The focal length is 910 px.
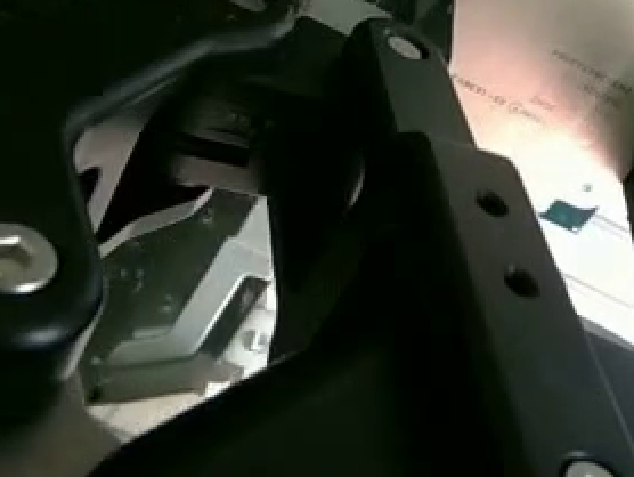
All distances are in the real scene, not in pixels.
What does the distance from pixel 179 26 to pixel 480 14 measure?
54 millimetres

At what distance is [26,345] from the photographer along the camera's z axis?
0.067 meters

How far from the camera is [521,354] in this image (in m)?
0.073

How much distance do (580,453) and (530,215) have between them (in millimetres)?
28

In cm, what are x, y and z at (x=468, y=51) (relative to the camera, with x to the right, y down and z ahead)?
(2.4, -2.9, 13.9)

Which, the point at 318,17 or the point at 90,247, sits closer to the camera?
the point at 90,247

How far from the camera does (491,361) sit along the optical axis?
71 mm

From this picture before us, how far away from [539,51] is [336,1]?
34mm

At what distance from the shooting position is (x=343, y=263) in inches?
3.96

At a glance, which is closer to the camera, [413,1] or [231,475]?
[231,475]

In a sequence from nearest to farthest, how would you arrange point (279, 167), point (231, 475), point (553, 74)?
point (231, 475) < point (279, 167) < point (553, 74)

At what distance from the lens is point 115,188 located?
110 millimetres

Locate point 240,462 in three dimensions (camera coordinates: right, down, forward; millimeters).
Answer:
(-5, 15, 67)

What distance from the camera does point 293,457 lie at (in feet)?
0.226

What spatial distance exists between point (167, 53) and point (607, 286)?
37.7 cm

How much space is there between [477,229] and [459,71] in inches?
2.49

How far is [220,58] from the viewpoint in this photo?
0.102 meters

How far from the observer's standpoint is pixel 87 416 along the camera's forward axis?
0.074 m

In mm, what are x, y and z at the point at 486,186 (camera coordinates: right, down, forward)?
(17, -5, 90)

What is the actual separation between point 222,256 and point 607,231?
0.749 feet

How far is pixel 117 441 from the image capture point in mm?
73

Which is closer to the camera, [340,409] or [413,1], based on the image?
[340,409]

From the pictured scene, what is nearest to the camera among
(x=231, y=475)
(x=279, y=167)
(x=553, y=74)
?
(x=231, y=475)
